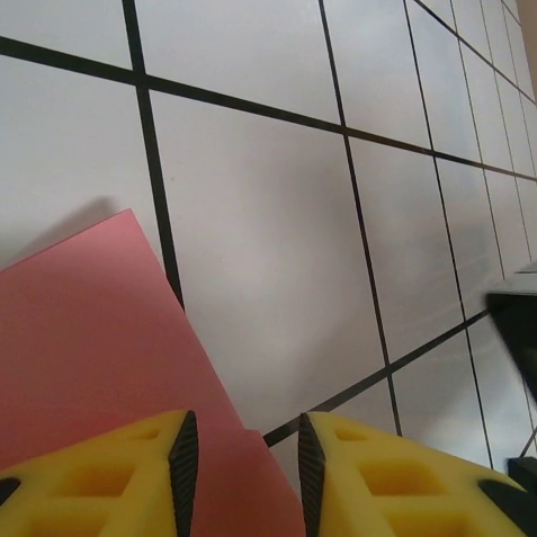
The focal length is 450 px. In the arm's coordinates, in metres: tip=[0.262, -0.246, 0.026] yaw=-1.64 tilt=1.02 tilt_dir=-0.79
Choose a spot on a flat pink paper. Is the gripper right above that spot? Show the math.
Flat pink paper: at (41, 357)
Where the gripper would land: (188, 424)
Gap right in the picture ≈ -0.036 m
Gap up in the picture ≈ 0.015 m
Picture right, in the arm's axes = (cos(yaw), sin(yaw)) = (cos(-1.64), sin(-1.64)) = (-0.069, -0.998)
Picture up, in the arm's axes = (-sin(yaw), cos(yaw)) = (0.998, -0.069)
Move = gap right × picture right + gap up × picture up = -0.036 × (-0.069, -0.998) + 0.015 × (0.998, -0.069) = (0.017, 0.035) m
Goal = tip + move = (0.262, -0.246) + (0.017, 0.035) = (0.279, -0.211) m
Distance to move = √(0.017² + 0.035²) = 0.039 m
Lined up (within 0.02 m)? 0.039 ≥ 0.02, so no
